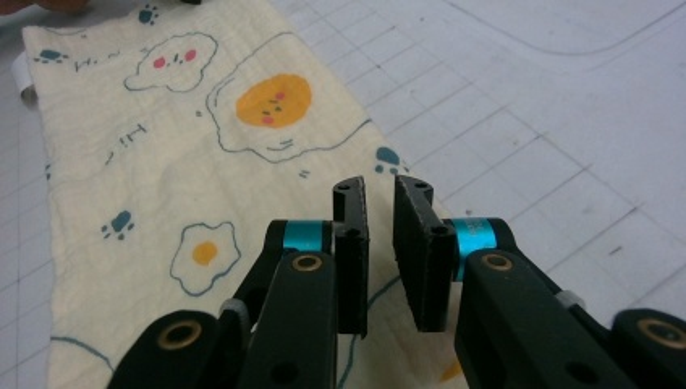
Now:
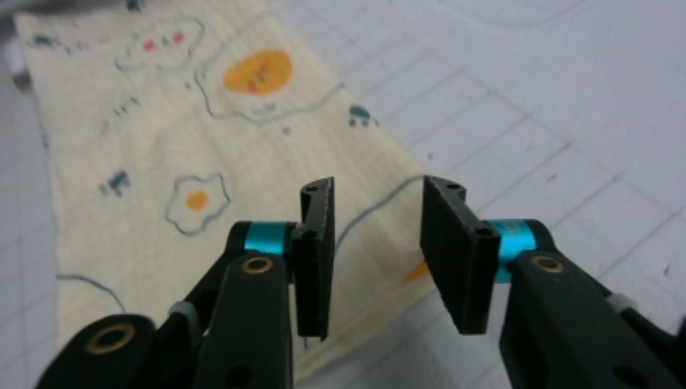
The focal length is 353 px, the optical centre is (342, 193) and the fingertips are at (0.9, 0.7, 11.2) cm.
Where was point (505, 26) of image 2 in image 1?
[556, 53]
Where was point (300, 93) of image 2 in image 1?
[320, 127]
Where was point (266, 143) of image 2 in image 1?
[281, 187]
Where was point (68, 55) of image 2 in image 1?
[76, 72]
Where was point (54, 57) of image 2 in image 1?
[61, 74]
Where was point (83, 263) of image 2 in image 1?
[80, 322]
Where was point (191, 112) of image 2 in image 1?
[202, 145]
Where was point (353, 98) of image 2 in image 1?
[380, 137]
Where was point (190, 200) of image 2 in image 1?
[197, 252]
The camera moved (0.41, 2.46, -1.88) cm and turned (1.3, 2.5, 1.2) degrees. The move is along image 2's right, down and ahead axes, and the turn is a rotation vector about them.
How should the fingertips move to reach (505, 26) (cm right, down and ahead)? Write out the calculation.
In image 1: (556, 53)
Lens distortion: small
With the camera's turn undone = (556, 53) rotated by (-1.3, -2.5, -1.2) degrees = (531, 61)
Parallax in y = 61 - 26 = 35 px
Pixels from centre = 61 - 193 = -132 px
Depth = (focal length · move down - pixels from centre · move ahead) / parallax = (353 · 2.46 - (-132) · (-1.88)) / 35 = (868.38 - 248.16) / 35 = 620.22 / 35 = 17.7 cm
Right of the camera ≈ 8.3 cm
Down from the camera ≈ -8.5 cm
From the fingertips = (right, down, depth) - fingertips = (8.3, -8.5, 17.7) - (0.9, 0.7, 11.2) = (7.4, -9.2, 6.5) cm
Between the fingers? no
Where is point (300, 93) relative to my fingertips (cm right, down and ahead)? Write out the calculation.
In image 1: (320, 127)
Lens distortion: small
With the camera's turn undone = (320, 127) rotated by (-1.3, -2.5, -1.2) degrees = (303, 136)
Parallax in y = 136 - 93 = 43 px
Pixels from centre = 136 - 193 = -57 px
Depth = (focal length · move down - pixels from centre · move ahead) / parallax = (353 · 2.46 - (-57) · (-1.88)) / 43 = (868.38 - 107.16) / 43 = 761.22 / 43 = 17.7 cm
Right of the camera = (x - centre x) · depth / focal length = (300 - 342) · 17.7 / 353 = -2.1 cm
Down from the camera = (y - centre y) · depth / focal length = (93 - 193) · 17.7 / 353 = -5.0 cm
From the fingertips = (right, down, depth) - fingertips = (-2.1, -5.0, 17.7) - (0.9, 0.7, 11.2) = (-3.0, -5.7, 6.5) cm
Between the fingers? no
